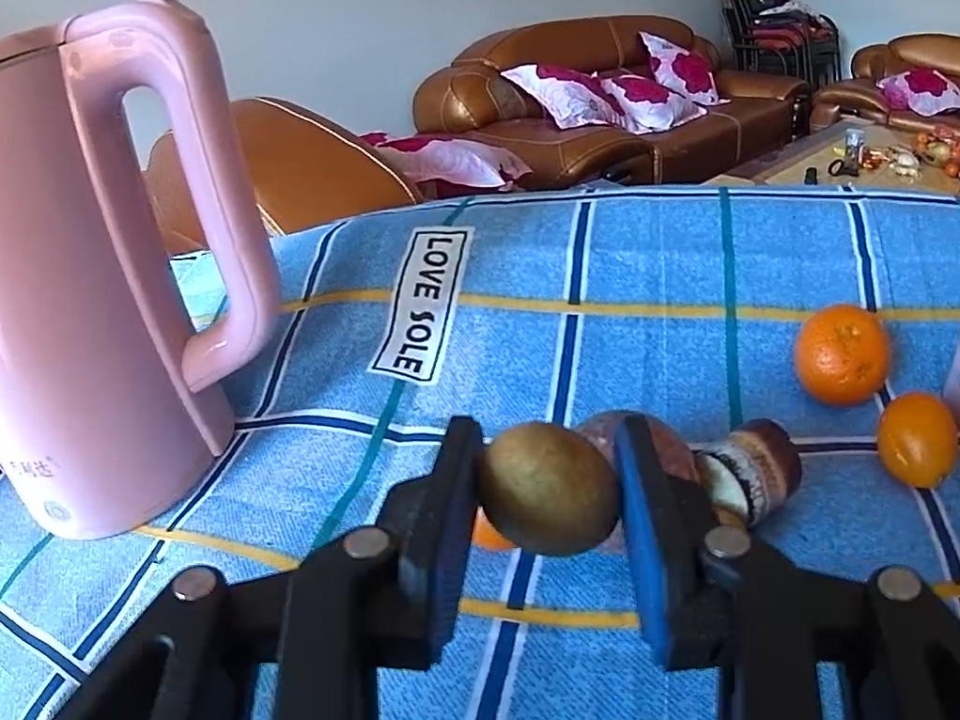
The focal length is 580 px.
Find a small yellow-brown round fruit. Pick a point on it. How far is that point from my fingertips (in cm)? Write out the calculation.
Where the fingertips would meet: at (544, 437), depth ~ 13.1 cm
Small yellow-brown round fruit: at (549, 492), depth ~ 9.9 cm
Ahead = object depth - fingertip depth = 9.9 - 13.1 = -3.2 cm
Right of the fingertips ~ 0.1 cm
Down from the fingertips ~ 0.2 cm
Total distance = sqrt(ahead**2 + right**2 + down**2) = sqrt((-3.2)**2 + 0.1**2 + 0.2**2) = 3.2 cm
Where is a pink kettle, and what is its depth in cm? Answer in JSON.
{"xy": [85, 373], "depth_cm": 17.7}
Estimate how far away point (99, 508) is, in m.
0.184
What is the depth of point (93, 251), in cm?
17.6
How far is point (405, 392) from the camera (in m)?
0.265
